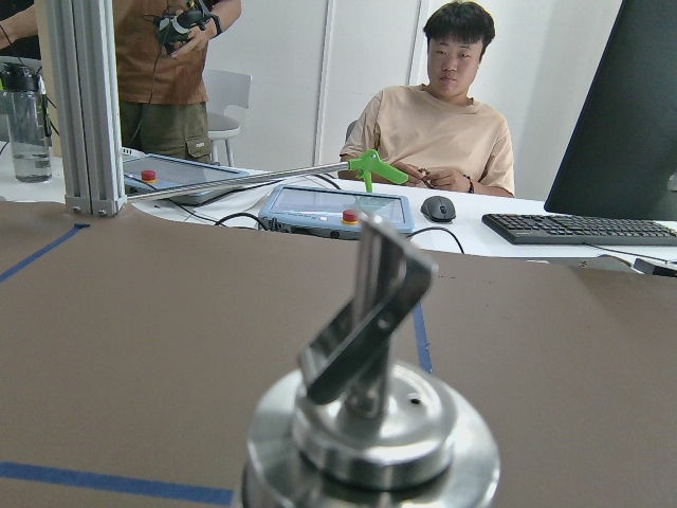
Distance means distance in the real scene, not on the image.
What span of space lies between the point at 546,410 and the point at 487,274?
0.235 metres

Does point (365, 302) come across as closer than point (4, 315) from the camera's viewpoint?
Yes

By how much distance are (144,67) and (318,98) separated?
1.067 metres

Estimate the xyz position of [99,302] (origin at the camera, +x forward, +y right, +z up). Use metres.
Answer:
(0.443, -0.217, -0.045)

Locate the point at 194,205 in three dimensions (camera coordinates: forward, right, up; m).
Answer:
(0.999, -0.297, 0.095)

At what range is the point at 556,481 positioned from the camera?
1.005 feet

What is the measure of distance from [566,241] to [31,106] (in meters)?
1.135

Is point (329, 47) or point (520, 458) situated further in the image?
point (329, 47)

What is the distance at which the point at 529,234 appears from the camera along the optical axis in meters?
0.993

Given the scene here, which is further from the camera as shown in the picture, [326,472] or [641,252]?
[641,252]

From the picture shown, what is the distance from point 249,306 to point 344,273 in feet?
0.419

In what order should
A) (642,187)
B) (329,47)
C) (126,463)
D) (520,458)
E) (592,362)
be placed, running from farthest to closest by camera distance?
(329,47) → (642,187) → (592,362) → (520,458) → (126,463)

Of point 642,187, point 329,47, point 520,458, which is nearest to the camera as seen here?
point 520,458

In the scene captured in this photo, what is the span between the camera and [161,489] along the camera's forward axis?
10.71 inches

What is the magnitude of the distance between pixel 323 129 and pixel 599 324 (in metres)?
2.143

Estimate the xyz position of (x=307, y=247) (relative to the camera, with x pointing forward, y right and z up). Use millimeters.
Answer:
(607, -40, 7)

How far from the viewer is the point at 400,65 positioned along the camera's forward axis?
7.762 feet

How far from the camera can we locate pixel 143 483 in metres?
0.274

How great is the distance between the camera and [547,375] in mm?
408

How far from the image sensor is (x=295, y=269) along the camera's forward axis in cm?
54.6

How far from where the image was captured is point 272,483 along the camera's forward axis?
0.291 ft

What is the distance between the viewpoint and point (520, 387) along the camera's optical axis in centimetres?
39.0

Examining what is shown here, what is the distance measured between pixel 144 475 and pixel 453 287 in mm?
367
